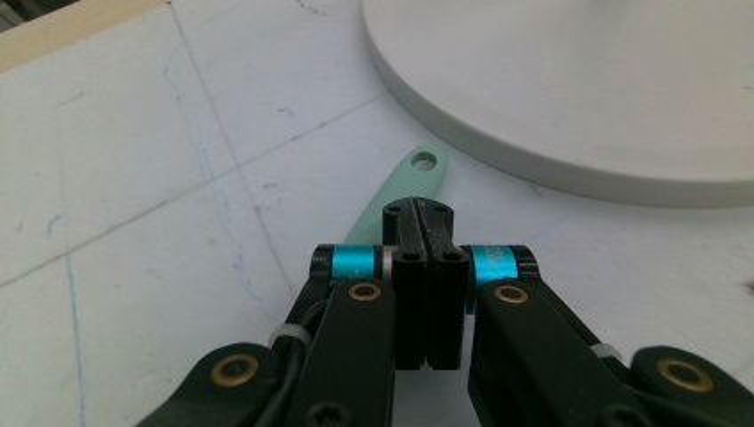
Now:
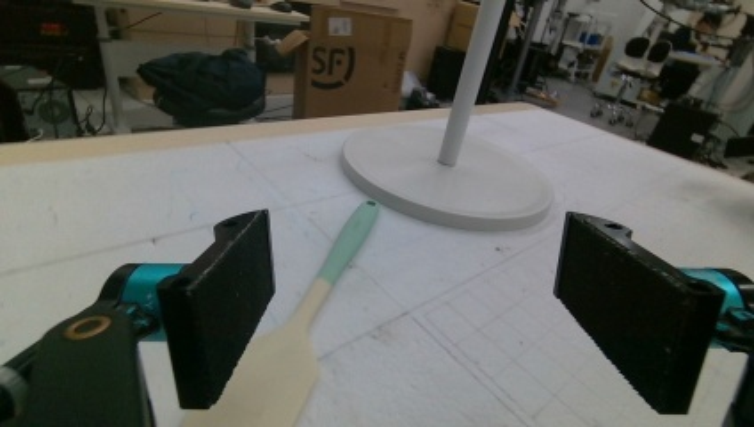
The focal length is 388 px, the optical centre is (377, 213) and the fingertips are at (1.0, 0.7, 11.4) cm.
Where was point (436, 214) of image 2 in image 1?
[567, 173]
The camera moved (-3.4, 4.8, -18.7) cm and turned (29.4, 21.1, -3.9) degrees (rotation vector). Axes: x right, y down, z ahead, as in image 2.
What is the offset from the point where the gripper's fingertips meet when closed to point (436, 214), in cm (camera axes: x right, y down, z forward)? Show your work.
Same point in image 1: (567, 173)
Lens distortion: small
Corrected for the turn = (567, 173) rotated by (-29.4, -21.1, 3.9) degrees = (412, 386)
Disparity in y = 386 - 214 = 172 px
Pixels from centre = 386 - 213 = 173 px
Depth = (focal length × move down - pixels from centre × move ahead) / disparity = (388 × 4.8 - 173 × (-18.7)) / 172 = (1862.4 - (-3235.1)) / 172 = 5097.5 / 172 = 29.6 cm
Right of the camera = (x - centre x) × depth / focal length = (436 - 377) × 29.6 / 388 = 4.5 cm
Down from the camera = (y - centre y) × depth / focal length = (214 - 213) × 29.6 / 388 = 0.1 cm
From the fingertips = (right, down, depth) - fingertips = (4.5, 0.1, 29.6) - (1.0, 0.7, 11.4) = (3.5, -0.6, 18.2) cm
Is that point where the fingertips would close? no
